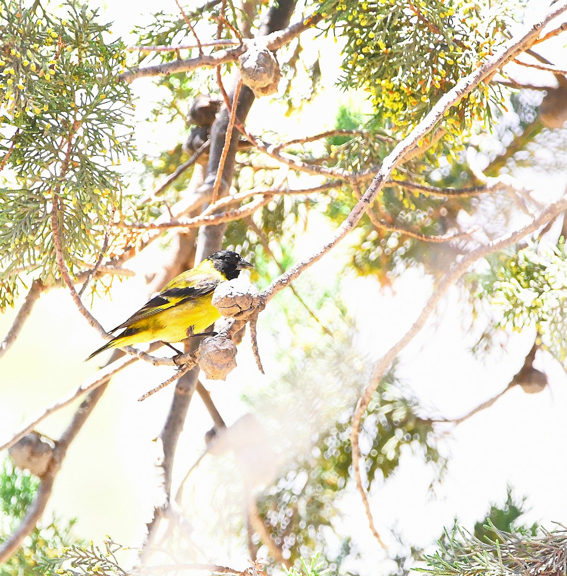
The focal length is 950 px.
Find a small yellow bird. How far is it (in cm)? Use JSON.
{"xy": [180, 304], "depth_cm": 60.4}
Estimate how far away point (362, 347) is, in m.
0.68
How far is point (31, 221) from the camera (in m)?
0.50
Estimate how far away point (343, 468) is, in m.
0.65
